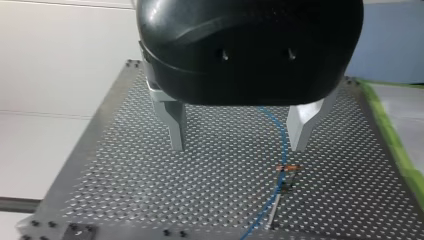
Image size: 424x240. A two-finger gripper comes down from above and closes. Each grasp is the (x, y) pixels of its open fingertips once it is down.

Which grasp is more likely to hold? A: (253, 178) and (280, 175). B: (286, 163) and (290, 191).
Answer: B

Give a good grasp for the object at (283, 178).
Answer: [[270, 173], [300, 183]]

